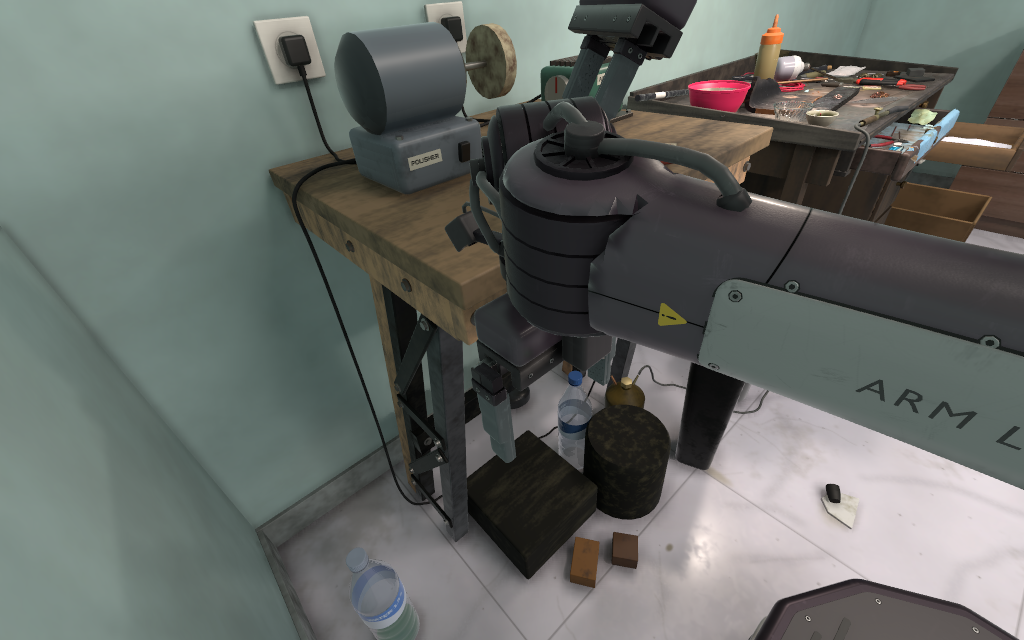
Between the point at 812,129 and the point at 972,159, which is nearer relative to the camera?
the point at 812,129

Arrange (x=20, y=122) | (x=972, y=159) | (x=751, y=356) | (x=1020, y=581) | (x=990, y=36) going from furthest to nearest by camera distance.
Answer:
(x=990, y=36), (x=972, y=159), (x=1020, y=581), (x=20, y=122), (x=751, y=356)

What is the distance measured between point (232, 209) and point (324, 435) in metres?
0.560

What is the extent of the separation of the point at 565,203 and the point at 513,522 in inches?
37.03

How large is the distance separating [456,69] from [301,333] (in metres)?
0.608

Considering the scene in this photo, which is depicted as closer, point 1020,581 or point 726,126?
point 726,126

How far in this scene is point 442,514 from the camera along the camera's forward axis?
987 mm

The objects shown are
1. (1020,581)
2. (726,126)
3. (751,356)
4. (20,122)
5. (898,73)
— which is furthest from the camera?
(898,73)

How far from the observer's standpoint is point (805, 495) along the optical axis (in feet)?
3.519

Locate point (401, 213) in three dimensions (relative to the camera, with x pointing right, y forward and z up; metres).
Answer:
(-0.135, 0.530, 0.130)

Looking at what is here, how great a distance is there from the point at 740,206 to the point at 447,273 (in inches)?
11.49

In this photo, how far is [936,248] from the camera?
0.126 meters

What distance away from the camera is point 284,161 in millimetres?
748

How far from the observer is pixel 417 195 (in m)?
0.576

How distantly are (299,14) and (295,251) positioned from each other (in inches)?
15.13

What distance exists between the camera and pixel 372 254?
0.567 meters

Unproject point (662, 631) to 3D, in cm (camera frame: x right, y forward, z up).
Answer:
(30.2, 87.1, -62.5)

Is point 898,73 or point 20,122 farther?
point 898,73

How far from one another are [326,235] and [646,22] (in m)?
0.543

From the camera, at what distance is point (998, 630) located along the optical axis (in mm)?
624

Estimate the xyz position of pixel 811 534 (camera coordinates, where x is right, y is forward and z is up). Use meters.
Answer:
(0.688, 0.998, -0.493)

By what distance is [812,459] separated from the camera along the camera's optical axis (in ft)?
3.772

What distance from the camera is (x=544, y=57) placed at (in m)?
1.022
